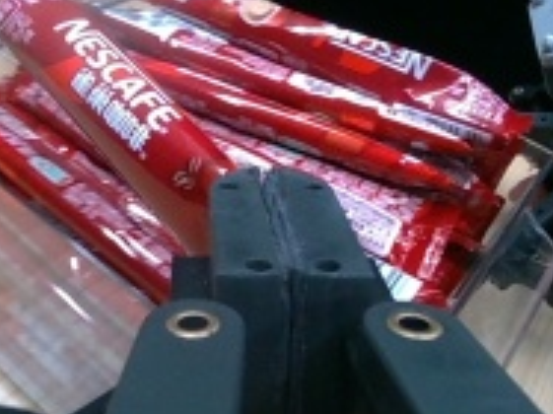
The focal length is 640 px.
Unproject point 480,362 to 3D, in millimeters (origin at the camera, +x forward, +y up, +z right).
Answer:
(68, -16, 20)

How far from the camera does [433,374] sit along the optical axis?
66 mm

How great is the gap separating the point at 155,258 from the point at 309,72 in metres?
0.10

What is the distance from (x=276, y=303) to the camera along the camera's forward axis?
0.08 meters

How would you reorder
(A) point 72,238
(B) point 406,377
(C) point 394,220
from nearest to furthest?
(B) point 406,377 < (A) point 72,238 < (C) point 394,220

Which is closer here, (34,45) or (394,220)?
(34,45)

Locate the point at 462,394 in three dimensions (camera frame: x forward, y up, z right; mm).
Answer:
(63, -18, 17)

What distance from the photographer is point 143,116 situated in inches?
4.85

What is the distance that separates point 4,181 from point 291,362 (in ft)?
0.38

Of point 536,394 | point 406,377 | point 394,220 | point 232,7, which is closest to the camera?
point 406,377

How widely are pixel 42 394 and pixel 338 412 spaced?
15.4cm

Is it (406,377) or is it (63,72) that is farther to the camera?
(63,72)

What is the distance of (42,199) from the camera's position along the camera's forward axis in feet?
0.53

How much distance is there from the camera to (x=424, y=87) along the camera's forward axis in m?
0.21

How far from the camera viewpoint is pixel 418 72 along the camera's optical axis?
0.21 metres

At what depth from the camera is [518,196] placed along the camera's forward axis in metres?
0.21

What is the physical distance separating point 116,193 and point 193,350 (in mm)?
109

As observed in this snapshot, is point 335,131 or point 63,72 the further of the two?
point 335,131

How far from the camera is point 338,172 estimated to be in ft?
0.62

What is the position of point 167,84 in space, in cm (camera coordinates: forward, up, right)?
(20.0, 3.9, -3.5)

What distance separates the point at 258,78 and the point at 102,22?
0.194 feet

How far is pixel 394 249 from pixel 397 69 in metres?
0.07

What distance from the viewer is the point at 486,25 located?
43.8 centimetres
